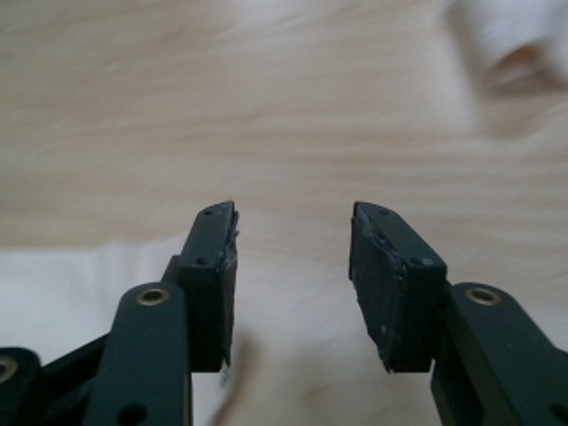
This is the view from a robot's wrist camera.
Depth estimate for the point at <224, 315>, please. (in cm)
7.5
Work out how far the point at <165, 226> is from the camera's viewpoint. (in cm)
18.2
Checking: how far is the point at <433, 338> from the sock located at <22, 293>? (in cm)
19.0
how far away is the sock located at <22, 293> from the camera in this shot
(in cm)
18.1
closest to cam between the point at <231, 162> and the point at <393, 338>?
point at <393, 338>
